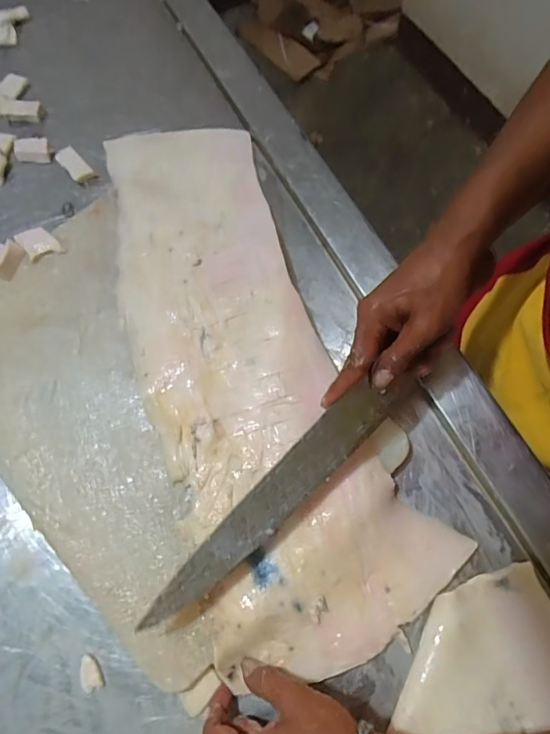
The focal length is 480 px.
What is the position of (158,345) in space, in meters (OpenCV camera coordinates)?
(-0.115, -0.021, 0.473)

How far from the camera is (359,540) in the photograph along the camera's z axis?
0.405m

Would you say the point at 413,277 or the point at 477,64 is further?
the point at 477,64

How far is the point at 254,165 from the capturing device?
0.572m

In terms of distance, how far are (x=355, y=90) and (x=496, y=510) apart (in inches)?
61.52

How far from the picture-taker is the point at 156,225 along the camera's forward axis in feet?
1.712

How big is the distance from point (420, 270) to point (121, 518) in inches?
12.99

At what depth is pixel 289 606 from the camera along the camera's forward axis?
0.391 meters

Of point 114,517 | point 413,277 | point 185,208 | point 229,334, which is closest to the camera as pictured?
point 413,277

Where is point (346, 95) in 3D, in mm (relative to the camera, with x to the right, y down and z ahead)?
(237, -903, 1589)

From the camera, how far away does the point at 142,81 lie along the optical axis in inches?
25.20

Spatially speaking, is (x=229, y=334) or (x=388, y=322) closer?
(x=388, y=322)

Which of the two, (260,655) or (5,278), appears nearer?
(260,655)

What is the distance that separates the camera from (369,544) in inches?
16.11

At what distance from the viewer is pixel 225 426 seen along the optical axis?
17.22 inches

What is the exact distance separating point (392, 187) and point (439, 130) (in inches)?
8.89

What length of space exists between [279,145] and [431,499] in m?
0.429

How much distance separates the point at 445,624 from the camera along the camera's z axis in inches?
15.05

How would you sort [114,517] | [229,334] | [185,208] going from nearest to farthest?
[114,517]
[229,334]
[185,208]

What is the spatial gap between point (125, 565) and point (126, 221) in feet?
1.171

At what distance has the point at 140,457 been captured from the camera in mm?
442

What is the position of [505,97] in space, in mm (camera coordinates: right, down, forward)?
(706, -825, 1461)

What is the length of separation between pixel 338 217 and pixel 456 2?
1.389 metres
